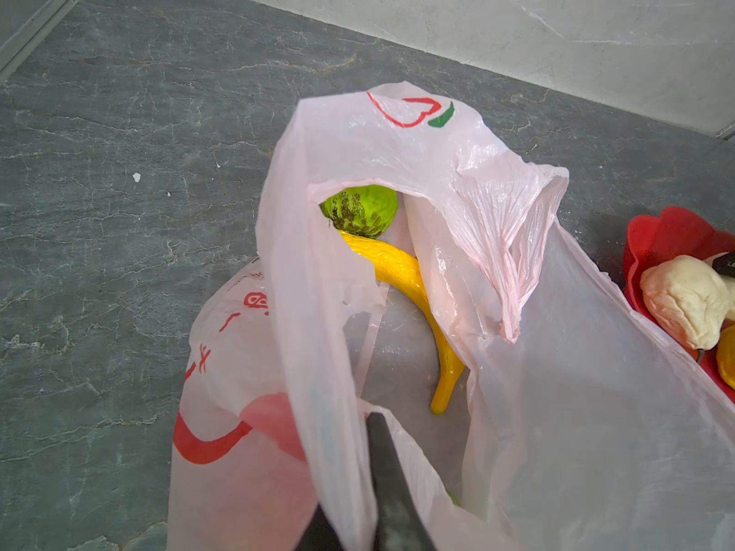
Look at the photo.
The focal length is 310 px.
Q: Depth of the green ball at (360, 210) from the viewer? Answer in meters. Number only.
A: 0.265
Q: Depth of the banana at (395, 272) from the viewer? Answer in meters. Number only.
A: 0.272
Q: Depth of the point at (57, 312) from the viewer? Answer in meters. Number only.
A: 0.229
Q: Depth of the point at (91, 441) from the viewer? Answer in meters. Number only.
A: 0.205
Q: Depth of the point at (141, 180) from the viewer? Answer in meters. Number only.
A: 0.285
Q: Depth of the point at (328, 485) from the viewer? Answer in meters. Number only.
A: 0.066
Q: how far away is the point at (500, 41) from the camera in this shot
Answer in meters. Number only.
A: 0.497
Q: How much distance separates the camera from the point at (49, 367)? Answer in meters. Number only.
A: 0.215
